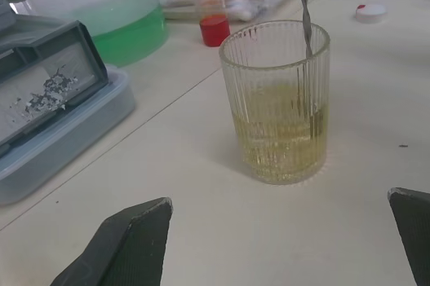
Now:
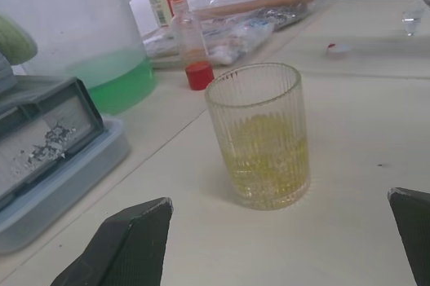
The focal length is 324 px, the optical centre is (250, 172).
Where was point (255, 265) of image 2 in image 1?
[260, 242]
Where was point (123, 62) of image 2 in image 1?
[133, 8]
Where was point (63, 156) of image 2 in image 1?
[63, 107]
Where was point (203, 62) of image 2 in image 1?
[219, 15]
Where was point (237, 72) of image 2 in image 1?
[255, 29]
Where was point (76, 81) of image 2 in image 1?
[78, 26]
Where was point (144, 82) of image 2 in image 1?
[155, 33]
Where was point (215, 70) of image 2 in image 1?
[231, 25]
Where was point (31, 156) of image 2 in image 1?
[28, 105]
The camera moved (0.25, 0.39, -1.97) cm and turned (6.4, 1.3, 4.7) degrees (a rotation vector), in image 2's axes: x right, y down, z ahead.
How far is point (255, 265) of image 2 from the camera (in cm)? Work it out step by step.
Match in image 1: (260, 242)
Lens distortion: small
With the camera's turn undone = (260, 242) rotated by (-6.4, -1.3, -4.7) degrees = (260, 280)
Parallax in y = 280 - 265 = 15 px
Pixels from centre = 280 - 172 = 108 px
Depth = (focal length * move down - pixels from centre * move ahead) / parallax = (324 * 0.39 - 108 * (-1.97)) / 15 = (126.36 - (-212.76)) / 15 = 339.12 / 15 = 22.6 cm
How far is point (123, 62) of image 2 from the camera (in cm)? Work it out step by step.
Match in image 1: (133, 8)
Lens distortion: small
With the camera's turn undone = (133, 8) rotated by (-6.4, -1.3, -4.7) degrees = (119, 60)
Parallax in x = 119 - 123 = -4 px, too small to triangulate
Estimated depth: about 43.1 cm
